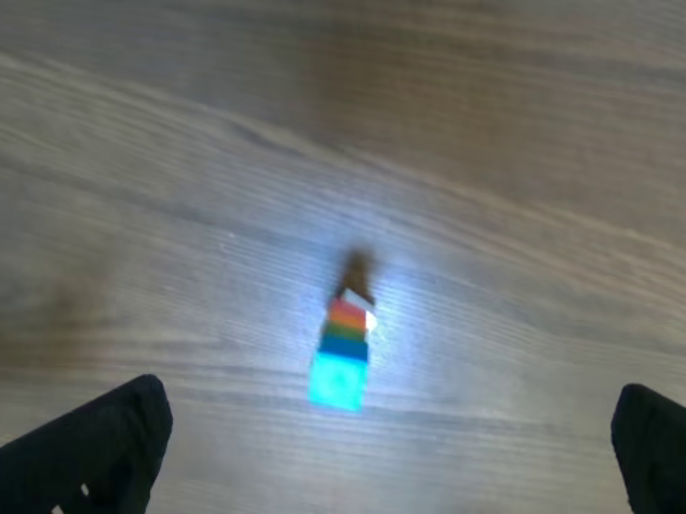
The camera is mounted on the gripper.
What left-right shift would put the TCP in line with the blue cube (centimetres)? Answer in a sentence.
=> The side-to-side move that centers the gripper on the blue cube is 2.7 centimeters to the left.
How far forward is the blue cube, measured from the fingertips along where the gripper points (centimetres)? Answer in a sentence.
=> Along the tool axis, the blue cube sits beyond the tool tip by 10.3 centimeters.
